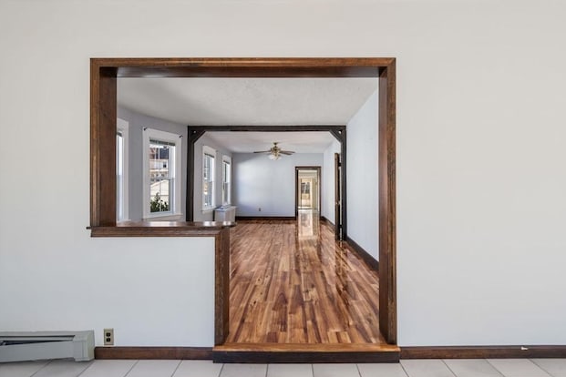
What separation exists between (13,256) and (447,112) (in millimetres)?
3198

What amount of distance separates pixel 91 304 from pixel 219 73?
1868 millimetres

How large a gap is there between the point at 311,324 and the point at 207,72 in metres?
2.17

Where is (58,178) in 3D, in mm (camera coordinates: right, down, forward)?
(-1568, -74, 2211)

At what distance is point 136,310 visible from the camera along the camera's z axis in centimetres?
220

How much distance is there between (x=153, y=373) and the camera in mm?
2031

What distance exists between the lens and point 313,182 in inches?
766

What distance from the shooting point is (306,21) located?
2.19 meters

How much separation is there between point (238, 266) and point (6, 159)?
9.91 ft

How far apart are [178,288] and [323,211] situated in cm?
909

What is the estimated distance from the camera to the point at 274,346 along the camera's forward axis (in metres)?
2.20

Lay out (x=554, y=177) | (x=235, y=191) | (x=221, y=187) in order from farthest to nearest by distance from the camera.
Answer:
1. (x=235, y=191)
2. (x=221, y=187)
3. (x=554, y=177)

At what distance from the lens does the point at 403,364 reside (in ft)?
6.94

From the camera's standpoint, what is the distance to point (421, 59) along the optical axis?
2.18 metres

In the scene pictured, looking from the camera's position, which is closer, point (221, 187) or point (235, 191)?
point (221, 187)

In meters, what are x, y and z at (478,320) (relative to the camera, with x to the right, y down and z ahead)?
(1.36, 0.92, 2.18)

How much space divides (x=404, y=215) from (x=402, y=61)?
1.07 m

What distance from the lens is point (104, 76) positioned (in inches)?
88.5

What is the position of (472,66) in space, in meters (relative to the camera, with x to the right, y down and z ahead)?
(1.32, -0.85, 2.17)

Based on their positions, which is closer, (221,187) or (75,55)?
(75,55)

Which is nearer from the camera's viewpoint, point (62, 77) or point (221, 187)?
point (62, 77)

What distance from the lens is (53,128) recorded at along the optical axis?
2204mm

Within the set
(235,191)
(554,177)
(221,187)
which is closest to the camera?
(554,177)
